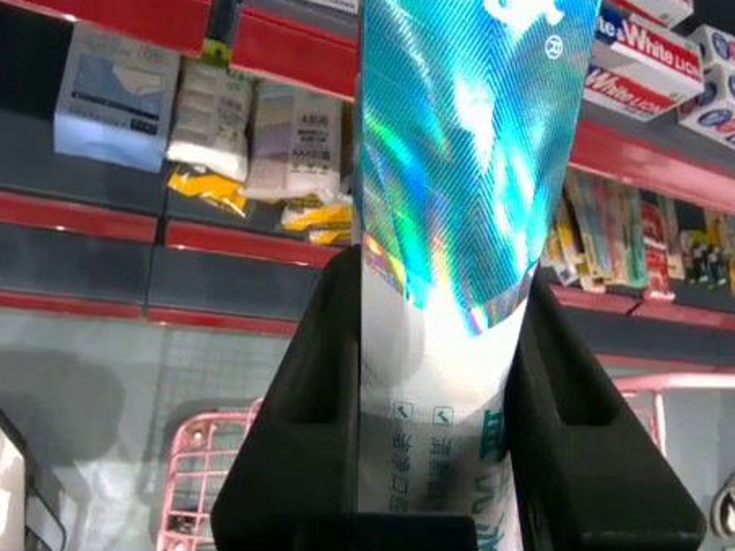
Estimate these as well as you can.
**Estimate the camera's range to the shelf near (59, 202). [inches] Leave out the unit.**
25.1

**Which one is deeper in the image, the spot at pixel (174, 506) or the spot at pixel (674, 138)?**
spot at pixel (174, 506)

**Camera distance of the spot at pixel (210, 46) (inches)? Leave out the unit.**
12.6

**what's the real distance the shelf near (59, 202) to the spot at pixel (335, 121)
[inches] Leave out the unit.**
13.9

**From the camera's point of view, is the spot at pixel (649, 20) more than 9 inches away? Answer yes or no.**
yes

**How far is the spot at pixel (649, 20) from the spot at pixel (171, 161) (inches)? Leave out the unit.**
21.6

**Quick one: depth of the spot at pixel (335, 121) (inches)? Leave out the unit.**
28.3

